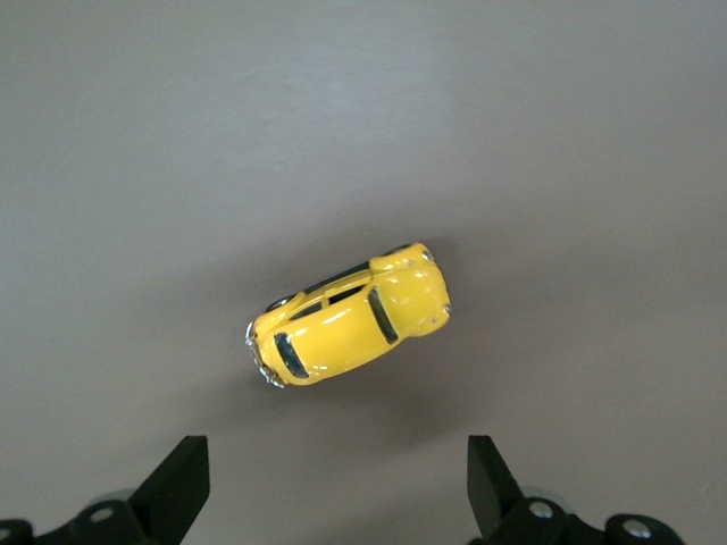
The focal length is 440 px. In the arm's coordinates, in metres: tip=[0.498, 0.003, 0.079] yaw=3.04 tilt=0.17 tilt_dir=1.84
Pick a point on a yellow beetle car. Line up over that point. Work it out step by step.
Yellow beetle car: at (326, 329)
Where the gripper would land: (339, 375)
Error right in the picture: about -0.006 m
Error up in the picture: about 0.026 m
Picture right, in the arm's axes = (cos(yaw), sin(yaw)) = (cos(3.04), sin(3.04)) = (-0.995, 0.101)
Picture up, in the arm's axes = (-sin(yaw), cos(yaw)) = (-0.101, -0.995)
Move = error right * picture right + error up * picture up = -0.006 * (-0.995, 0.101) + 0.026 * (-0.101, -0.995) = (0.003, -0.026) m
New position = tip + move = (0.498, 0.003) + (0.003, -0.026) = (0.501, -0.023) m
Distance to move = sqrt(0.003^2 + (-0.026)^2) = 0.026 m
Lined up before moving (within 0.02 m)? 0.026 >= 0.02, so no
